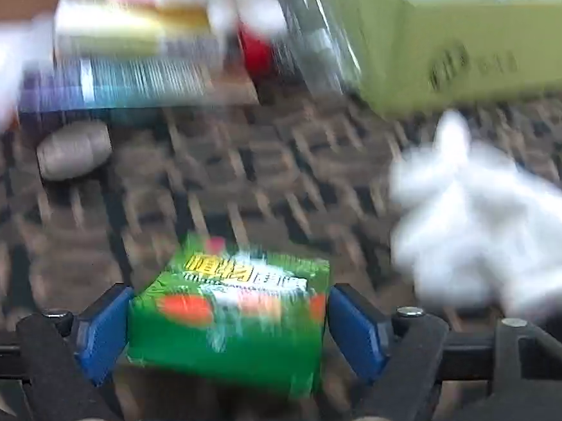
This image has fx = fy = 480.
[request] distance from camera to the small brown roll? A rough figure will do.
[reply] Roughly 25 cm.
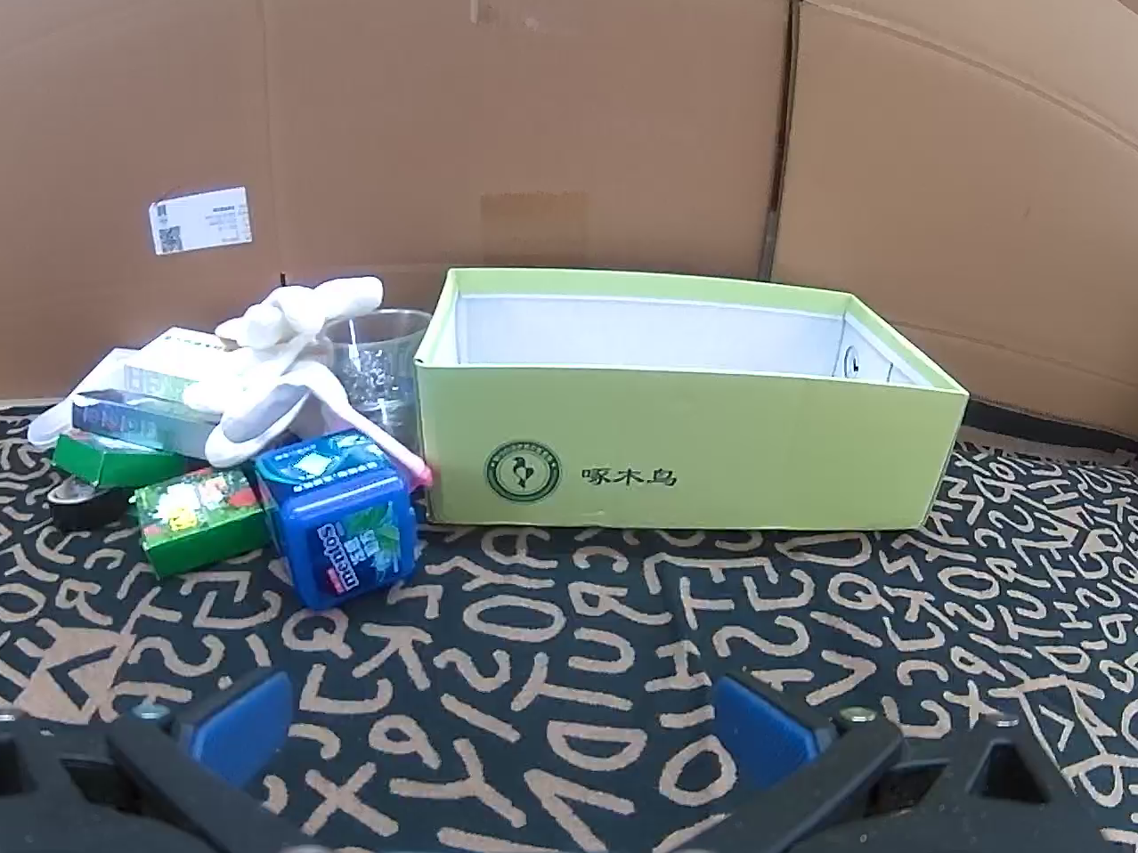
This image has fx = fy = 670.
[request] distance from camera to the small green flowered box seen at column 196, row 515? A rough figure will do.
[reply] Roughly 30 cm.
